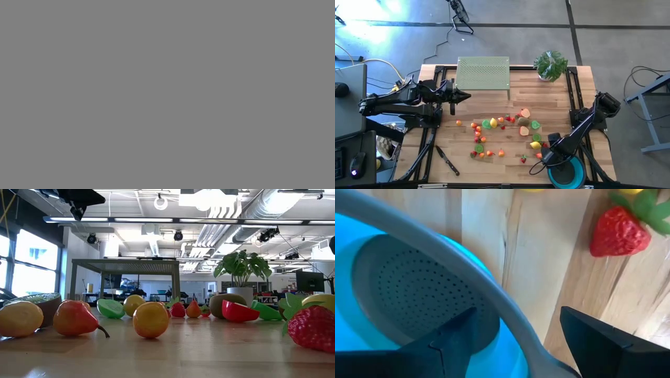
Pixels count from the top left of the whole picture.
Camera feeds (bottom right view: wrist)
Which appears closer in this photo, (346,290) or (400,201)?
(400,201)

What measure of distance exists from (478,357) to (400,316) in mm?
90

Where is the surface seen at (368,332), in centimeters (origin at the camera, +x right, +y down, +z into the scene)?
(-13.8, 4.9, 16.7)

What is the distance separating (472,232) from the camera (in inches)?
5.24

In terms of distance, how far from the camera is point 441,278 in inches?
5.72

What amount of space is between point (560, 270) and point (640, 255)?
61 millimetres

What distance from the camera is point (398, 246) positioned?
13.5cm

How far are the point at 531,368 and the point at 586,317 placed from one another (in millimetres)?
38

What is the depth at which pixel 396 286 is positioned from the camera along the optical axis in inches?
6.08

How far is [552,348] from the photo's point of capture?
0.598ft

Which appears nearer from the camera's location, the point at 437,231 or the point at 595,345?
the point at 595,345

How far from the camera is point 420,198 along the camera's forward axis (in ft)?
0.409

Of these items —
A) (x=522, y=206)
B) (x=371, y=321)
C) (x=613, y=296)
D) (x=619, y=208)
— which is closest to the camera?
(x=619, y=208)

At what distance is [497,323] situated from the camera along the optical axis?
0.516ft

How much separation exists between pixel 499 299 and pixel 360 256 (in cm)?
14.6

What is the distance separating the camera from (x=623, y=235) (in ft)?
0.318

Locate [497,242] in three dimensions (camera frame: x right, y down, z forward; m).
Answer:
(-0.007, -0.033, 0.134)
